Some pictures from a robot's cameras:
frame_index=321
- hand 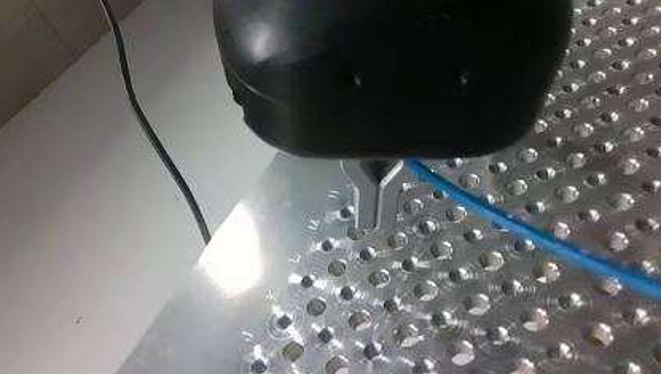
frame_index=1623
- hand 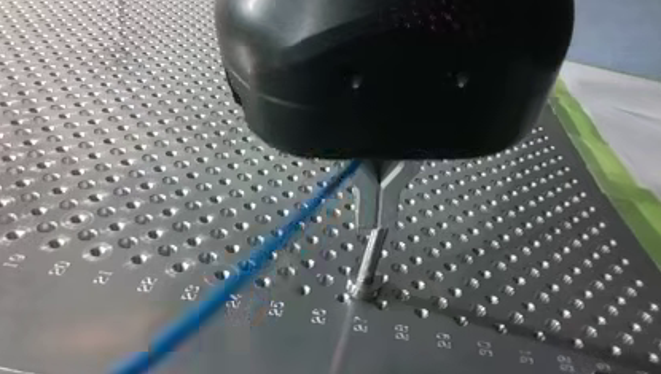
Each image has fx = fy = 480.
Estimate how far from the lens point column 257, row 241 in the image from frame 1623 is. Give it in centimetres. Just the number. 26.5
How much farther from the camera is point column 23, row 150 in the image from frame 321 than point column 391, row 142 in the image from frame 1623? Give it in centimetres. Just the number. 179.1
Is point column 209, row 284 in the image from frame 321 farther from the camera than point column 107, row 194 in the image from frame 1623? nope
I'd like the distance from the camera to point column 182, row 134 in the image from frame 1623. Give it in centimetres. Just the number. 34.2
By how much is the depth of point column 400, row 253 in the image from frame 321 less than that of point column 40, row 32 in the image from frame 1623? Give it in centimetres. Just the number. 24.4
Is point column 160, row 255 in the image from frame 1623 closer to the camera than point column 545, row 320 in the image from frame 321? nope
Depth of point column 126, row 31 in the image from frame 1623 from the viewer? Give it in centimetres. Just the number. 49.1
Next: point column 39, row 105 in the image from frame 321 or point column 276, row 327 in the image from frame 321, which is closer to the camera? point column 276, row 327 in the image from frame 321
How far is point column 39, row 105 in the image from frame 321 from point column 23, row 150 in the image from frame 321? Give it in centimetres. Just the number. 31.9
